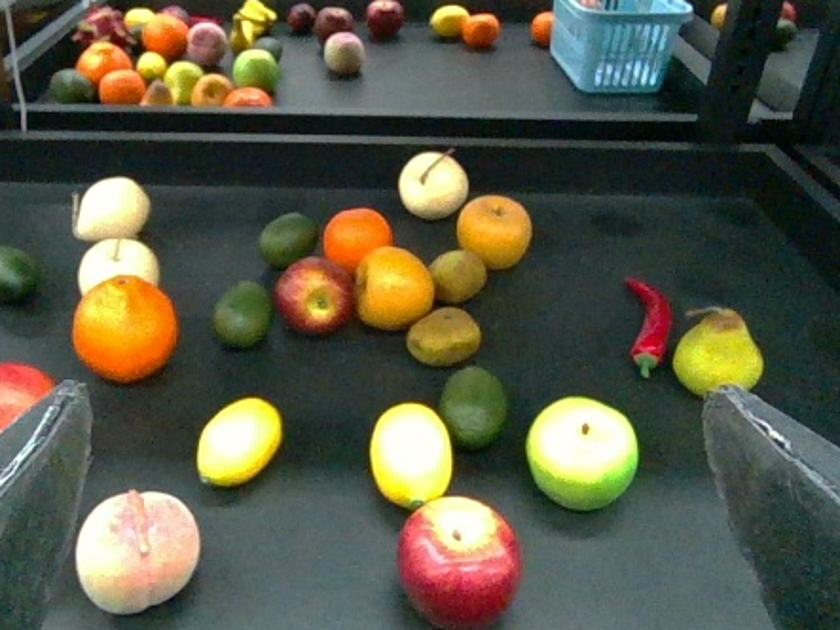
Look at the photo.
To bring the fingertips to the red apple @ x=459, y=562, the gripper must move 7 centimeters to the right, 35 centimeters down and 24 centimeters forward.
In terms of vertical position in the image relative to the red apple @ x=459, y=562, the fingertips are further up.
